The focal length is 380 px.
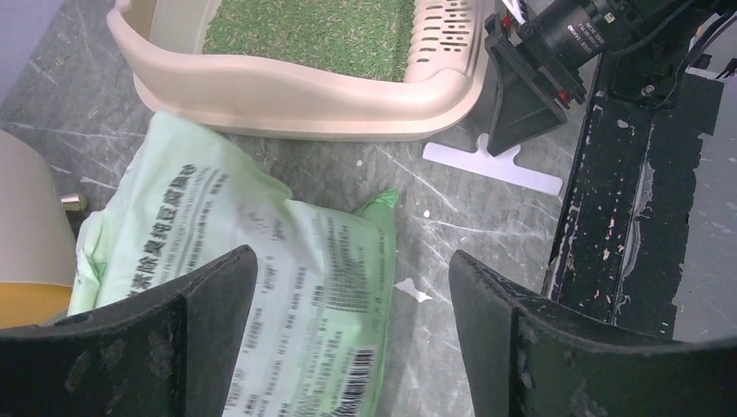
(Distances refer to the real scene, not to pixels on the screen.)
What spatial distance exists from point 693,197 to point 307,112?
0.399 metres

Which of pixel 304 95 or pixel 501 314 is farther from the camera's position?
pixel 304 95

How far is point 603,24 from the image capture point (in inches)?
10.79

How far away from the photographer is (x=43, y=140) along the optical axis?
47.1 centimetres

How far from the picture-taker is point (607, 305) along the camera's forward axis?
367 mm

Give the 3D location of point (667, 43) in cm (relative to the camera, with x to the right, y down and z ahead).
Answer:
(31.8, -17.8, 39.3)

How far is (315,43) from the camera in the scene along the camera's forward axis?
0.449 m

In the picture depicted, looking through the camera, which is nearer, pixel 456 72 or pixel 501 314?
pixel 501 314

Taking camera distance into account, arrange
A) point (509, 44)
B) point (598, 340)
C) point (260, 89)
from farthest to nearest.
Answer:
point (260, 89) → point (509, 44) → point (598, 340)

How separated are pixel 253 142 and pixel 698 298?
1.615ft

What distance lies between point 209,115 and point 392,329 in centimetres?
28.0

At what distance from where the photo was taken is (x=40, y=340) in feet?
0.170

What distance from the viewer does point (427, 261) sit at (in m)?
0.394

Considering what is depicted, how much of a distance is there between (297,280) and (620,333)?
0.789ft

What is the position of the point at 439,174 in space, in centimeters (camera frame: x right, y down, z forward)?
(7.9, -4.0, 41.5)

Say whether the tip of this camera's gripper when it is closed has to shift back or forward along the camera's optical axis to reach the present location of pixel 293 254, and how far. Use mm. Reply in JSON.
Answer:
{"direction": "forward", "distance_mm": 141}

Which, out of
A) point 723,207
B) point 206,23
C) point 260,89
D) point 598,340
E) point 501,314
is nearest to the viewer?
point 598,340

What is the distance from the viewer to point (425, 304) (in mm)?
384

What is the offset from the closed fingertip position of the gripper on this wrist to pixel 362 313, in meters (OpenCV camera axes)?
(0.002, 0.066, 0.156)

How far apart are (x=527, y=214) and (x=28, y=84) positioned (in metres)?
0.649

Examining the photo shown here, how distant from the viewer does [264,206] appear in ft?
0.976

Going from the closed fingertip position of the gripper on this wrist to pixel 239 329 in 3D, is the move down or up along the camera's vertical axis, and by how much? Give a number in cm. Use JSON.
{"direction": "down", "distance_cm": 2.4}

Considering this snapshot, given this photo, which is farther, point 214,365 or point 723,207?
point 723,207

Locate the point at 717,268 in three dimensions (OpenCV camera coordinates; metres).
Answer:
(0.343, 0.056, 0.364)

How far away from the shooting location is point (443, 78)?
332 millimetres

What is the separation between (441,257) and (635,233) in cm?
19.6

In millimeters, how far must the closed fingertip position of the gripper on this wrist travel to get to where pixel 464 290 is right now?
47
